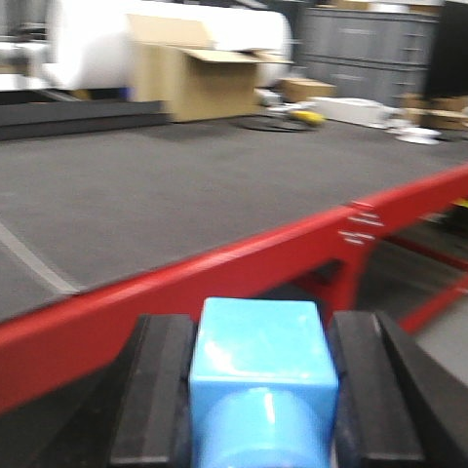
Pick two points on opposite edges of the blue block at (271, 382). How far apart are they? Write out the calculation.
Real size ~ 2.9 cm
Edge pixels: (189, 382), (337, 382)
Size in pixels = 337 - 189 = 148 px
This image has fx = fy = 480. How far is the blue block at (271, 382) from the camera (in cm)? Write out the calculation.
Depth = focal length * real size / size in pixels = 480 * 2.9 / 148 = 9.4 cm
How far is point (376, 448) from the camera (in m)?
0.078
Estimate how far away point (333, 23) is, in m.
2.376
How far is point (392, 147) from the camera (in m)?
1.589
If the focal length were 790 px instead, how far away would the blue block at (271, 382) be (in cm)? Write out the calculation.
Depth = focal length * real size / size in pixels = 790 * 2.9 / 148 = 15.5 cm
